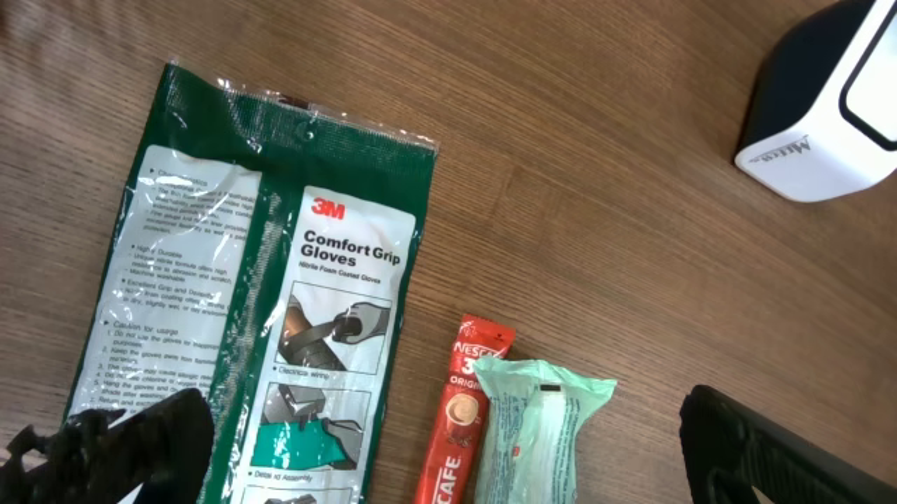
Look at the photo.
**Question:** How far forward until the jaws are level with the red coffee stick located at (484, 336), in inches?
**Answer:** Approximately 5.3 in.

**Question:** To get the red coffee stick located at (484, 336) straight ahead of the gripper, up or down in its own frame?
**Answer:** Down.

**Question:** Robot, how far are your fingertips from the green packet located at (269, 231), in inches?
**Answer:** Approximately 5.9 in.

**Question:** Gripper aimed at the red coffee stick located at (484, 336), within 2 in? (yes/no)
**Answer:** No.

